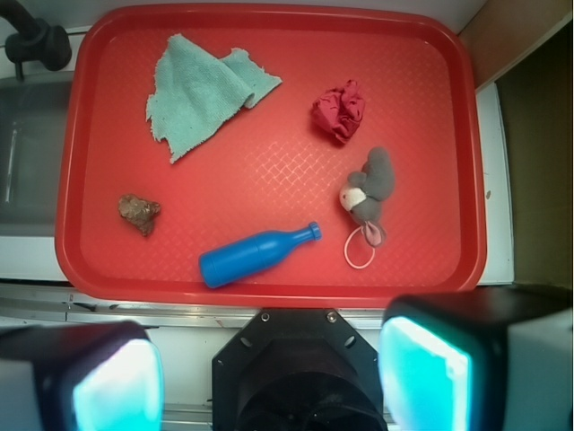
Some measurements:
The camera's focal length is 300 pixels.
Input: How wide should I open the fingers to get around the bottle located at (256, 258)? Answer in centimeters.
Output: 3.0cm
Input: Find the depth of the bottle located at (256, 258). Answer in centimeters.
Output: 25.0cm
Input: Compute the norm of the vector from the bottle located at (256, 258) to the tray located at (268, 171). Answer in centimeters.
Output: 8.7cm
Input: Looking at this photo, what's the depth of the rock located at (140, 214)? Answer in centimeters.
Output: 25.3cm
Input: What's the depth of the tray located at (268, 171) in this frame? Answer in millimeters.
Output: 285mm
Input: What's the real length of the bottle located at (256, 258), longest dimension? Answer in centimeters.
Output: 10.9cm
